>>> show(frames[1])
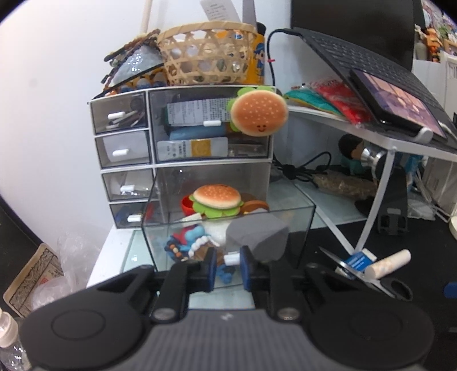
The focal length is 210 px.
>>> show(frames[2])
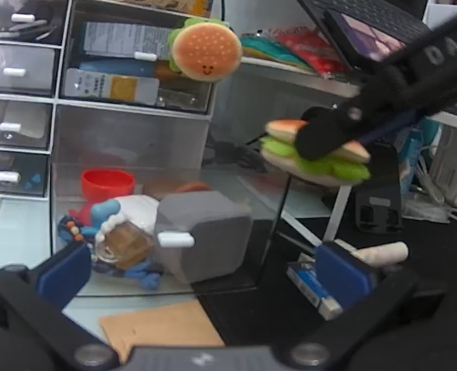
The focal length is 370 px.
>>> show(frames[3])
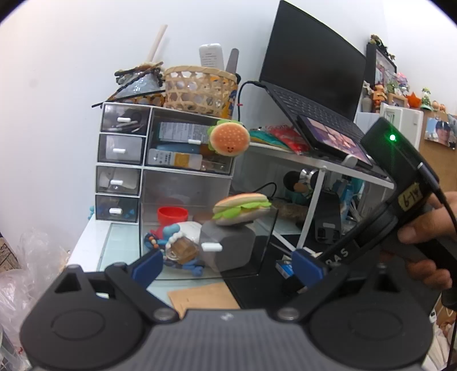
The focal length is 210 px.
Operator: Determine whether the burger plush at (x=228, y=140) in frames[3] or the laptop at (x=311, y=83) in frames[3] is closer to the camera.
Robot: The burger plush, it seems.
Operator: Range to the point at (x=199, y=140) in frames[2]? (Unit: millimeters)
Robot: Roughly 354 mm from the viewpoint.
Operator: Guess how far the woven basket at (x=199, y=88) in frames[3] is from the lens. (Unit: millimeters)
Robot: About 271 mm from the camera.
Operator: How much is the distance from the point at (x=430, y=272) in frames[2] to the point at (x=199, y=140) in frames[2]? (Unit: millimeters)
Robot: Around 267 mm.
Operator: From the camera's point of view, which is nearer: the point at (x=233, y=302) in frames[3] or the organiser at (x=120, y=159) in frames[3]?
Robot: The point at (x=233, y=302) in frames[3], I think.
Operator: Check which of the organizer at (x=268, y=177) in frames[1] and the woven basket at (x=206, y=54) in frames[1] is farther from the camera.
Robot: The organizer is the farther one.
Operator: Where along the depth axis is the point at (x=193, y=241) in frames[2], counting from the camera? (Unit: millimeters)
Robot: The depth is 205 mm.
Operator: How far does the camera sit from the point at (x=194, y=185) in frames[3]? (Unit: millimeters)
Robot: Around 335 mm.
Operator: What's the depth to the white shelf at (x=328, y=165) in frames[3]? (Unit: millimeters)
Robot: Close to 282 mm.
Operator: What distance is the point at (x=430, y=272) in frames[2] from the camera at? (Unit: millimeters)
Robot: 319 mm, roughly.
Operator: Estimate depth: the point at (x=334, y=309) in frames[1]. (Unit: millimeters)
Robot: 57 mm from the camera.
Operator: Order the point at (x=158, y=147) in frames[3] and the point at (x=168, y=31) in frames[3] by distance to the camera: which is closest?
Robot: I'd say the point at (x=158, y=147) in frames[3].
